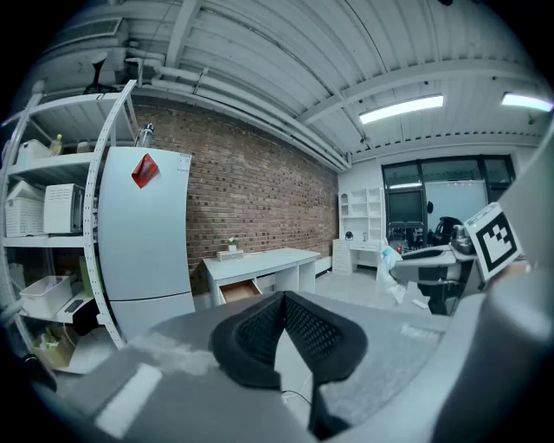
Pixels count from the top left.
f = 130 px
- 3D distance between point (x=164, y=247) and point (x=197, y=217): 0.7m
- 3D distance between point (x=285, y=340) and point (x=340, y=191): 3.4m
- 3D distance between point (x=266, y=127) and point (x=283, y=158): 0.5m
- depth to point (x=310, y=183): 2.4m
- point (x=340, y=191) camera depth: 3.2m
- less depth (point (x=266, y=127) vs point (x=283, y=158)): Point (x=266, y=127)
